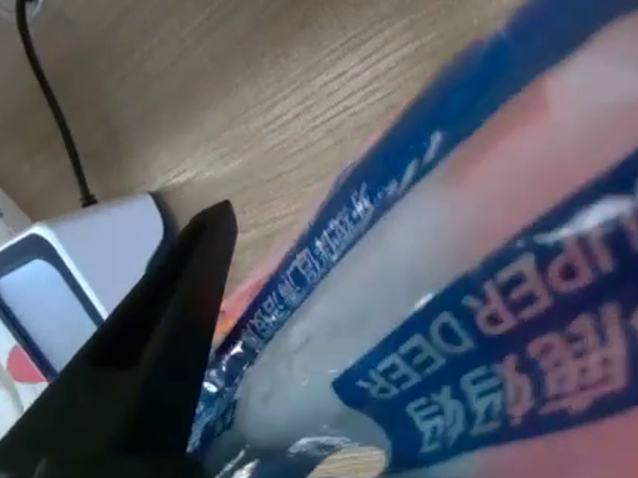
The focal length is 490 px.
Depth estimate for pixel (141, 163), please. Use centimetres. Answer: 28.1 centimetres
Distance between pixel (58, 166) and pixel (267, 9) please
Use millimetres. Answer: 181 millimetres
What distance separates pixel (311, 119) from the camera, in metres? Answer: 0.218 metres
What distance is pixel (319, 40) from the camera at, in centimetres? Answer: 20.8 centimetres
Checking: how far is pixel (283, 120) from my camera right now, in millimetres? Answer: 226 millimetres
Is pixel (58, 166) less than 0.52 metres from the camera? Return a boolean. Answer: true
